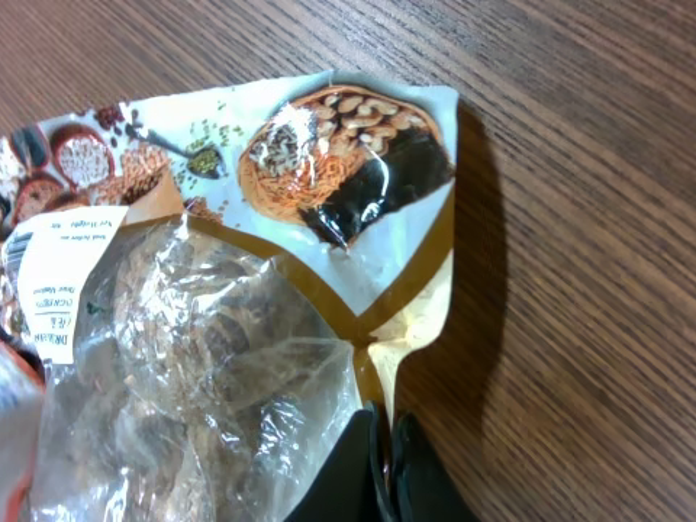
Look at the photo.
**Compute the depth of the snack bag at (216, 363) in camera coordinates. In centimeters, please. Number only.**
10.1

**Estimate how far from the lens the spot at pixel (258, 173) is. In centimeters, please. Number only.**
10.4

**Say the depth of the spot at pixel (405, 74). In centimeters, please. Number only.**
11.0

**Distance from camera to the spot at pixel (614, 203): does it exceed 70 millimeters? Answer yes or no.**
yes

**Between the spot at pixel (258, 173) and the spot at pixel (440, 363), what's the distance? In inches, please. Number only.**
2.3

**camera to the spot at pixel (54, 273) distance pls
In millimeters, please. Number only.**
121

